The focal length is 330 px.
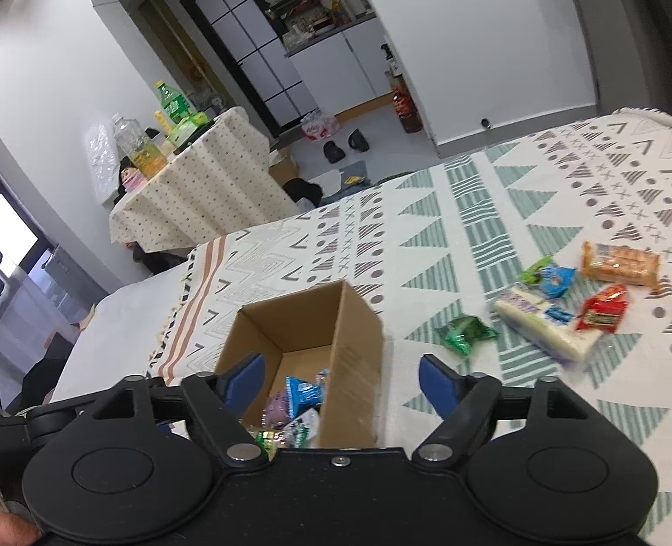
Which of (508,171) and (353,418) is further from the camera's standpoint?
(508,171)

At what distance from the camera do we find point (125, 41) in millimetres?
1110

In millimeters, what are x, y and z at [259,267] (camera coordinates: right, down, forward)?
(-154, -10, 642)

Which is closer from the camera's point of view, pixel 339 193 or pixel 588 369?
pixel 588 369

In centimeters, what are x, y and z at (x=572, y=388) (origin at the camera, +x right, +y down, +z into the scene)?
(20.5, 9.9, 21.5)

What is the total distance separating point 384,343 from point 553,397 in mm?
294

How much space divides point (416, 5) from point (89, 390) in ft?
5.73

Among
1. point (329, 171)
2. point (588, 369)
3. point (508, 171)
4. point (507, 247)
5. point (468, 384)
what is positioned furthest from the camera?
point (329, 171)

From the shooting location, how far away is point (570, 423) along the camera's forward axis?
0.177 ft

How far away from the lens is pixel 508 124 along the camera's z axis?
123.9 centimetres

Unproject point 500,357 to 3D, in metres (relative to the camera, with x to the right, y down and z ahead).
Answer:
(0.158, 0.081, 0.278)

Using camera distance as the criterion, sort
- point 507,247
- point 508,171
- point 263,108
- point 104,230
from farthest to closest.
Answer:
1. point 263,108
2. point 104,230
3. point 508,171
4. point 507,247

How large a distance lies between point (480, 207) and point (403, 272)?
151 millimetres

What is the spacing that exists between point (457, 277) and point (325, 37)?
7.955 feet

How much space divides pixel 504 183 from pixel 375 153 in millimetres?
1477

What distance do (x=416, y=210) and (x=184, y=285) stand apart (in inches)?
22.00

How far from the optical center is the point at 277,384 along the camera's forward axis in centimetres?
38.3

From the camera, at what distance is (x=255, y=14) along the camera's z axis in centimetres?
221.2

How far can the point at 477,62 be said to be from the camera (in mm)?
1087

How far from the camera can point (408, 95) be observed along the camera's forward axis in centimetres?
160.0

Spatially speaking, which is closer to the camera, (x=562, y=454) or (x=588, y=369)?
(x=562, y=454)

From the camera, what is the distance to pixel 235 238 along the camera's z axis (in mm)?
767

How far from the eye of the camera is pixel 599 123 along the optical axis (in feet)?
1.31
